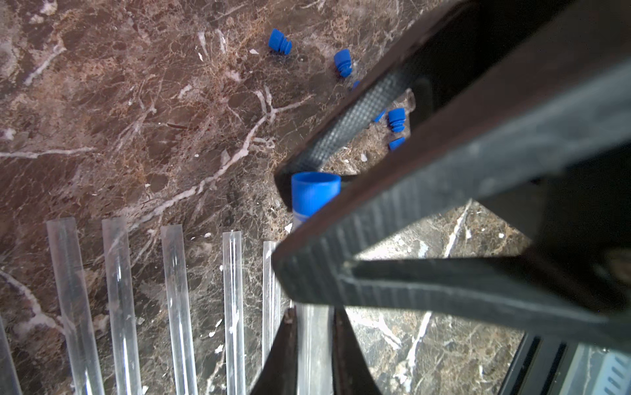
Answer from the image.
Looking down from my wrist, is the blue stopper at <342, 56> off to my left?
no
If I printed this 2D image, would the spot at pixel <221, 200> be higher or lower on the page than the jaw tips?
In the 2D image, the spot at pixel <221, 200> appears higher than the jaw tips.
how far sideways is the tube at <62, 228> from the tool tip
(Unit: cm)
19.5 centimeters to the left or so.
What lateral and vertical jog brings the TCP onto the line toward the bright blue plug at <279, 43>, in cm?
Approximately 3.0 centimeters to the left and 11.1 centimeters up.
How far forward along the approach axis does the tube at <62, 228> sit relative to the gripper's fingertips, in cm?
The tube at <62, 228> is 8.0 centimeters ahead.
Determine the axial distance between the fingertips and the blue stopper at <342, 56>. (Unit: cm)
About 19.7 centimeters, forward only.
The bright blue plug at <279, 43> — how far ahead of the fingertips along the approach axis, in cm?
The bright blue plug at <279, 43>: 18.5 centimeters.
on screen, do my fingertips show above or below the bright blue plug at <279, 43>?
In the camera image, the fingertips are below the bright blue plug at <279, 43>.
